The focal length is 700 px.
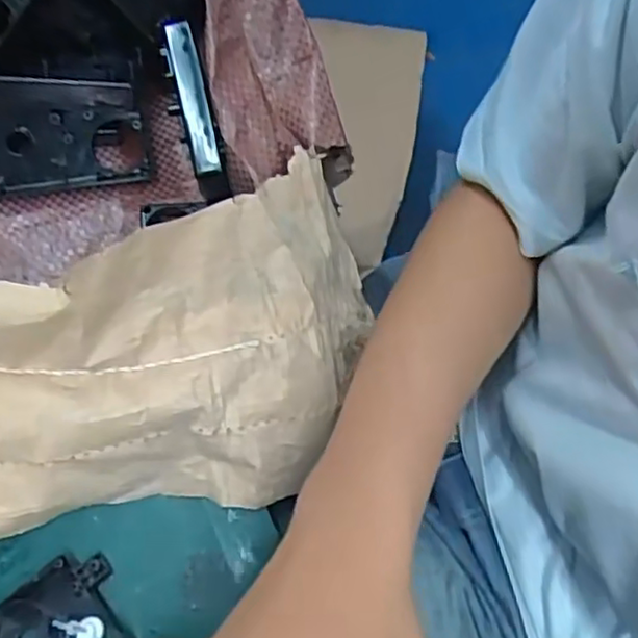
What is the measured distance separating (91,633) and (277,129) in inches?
11.86

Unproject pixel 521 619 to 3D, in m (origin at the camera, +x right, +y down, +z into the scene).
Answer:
(0.133, 0.198, 0.474)

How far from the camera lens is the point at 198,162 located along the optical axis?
15.80 inches

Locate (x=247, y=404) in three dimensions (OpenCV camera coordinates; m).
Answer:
(-0.039, 0.046, 0.374)

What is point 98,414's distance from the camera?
1.141 feet

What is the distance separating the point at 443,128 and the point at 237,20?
2.924 ft

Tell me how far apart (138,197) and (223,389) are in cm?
15.2

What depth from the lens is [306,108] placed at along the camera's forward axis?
0.42 m

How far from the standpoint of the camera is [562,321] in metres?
0.39

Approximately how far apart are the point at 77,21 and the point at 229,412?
10.38 inches

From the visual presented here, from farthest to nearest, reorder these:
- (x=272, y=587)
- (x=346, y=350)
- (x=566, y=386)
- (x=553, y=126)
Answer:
(x=346, y=350), (x=566, y=386), (x=553, y=126), (x=272, y=587)

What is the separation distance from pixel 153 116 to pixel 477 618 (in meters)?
0.40

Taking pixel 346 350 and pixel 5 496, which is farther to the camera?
pixel 346 350

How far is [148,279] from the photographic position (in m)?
0.35

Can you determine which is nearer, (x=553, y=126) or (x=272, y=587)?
(x=272, y=587)

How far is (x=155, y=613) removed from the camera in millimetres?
384

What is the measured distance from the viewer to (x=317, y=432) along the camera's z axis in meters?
0.40

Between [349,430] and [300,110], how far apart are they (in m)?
0.20

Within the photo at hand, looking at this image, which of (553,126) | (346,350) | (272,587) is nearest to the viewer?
(272,587)

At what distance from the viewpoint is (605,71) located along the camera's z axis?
0.990 feet

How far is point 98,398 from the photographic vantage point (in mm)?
354

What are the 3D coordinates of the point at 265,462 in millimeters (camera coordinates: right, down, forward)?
(-29, 78, 381)
